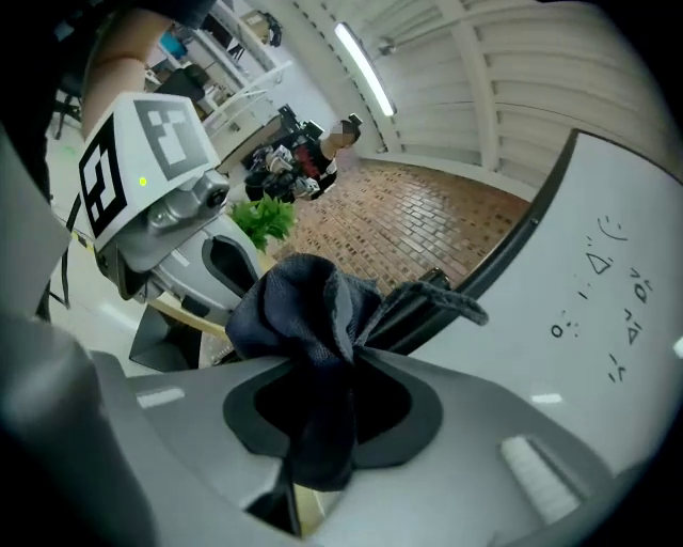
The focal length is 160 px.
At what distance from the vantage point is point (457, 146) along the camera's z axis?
1227 mm

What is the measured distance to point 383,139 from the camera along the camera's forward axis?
1914mm

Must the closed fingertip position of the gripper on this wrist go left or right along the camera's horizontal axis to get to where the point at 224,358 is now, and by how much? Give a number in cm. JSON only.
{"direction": "left", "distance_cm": 56.3}

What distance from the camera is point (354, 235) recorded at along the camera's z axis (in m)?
1.41

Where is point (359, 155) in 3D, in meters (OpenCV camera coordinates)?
(0.354, -1.945, 2.416)

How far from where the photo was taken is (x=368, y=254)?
3.981ft

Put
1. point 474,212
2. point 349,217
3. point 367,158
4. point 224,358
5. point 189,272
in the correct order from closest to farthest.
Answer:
point 189,272 < point 224,358 < point 474,212 < point 349,217 < point 367,158

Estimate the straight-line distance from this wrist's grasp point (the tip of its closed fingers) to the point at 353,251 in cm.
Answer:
122.7

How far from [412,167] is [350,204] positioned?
83.8 cm

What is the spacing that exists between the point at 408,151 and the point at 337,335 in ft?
8.98

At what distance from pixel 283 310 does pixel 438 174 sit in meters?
1.81

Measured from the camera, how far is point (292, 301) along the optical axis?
0.09m

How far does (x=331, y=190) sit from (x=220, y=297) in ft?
7.90

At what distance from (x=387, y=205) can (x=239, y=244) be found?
1.49 metres

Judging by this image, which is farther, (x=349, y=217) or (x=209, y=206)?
(x=349, y=217)

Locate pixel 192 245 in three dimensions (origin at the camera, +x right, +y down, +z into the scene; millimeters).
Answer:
(-112, -18, 99)

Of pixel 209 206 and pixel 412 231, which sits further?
pixel 412 231

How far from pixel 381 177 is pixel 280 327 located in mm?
2053

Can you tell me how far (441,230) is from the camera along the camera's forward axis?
98.5 centimetres

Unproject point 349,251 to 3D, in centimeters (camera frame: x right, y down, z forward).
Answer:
(9.2, -14.7, 133.5)

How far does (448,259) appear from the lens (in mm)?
861

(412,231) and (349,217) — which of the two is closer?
(412,231)

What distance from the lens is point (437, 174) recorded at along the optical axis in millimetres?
1287

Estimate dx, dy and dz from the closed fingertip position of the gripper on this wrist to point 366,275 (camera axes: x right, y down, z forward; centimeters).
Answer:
(20.4, -1.1, 101.3)

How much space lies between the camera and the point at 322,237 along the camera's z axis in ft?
5.43

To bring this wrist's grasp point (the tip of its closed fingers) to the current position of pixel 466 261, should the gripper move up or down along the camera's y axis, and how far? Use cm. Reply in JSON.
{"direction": "up", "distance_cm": 9.9}

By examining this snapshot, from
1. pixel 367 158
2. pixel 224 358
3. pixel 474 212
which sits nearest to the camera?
pixel 224 358
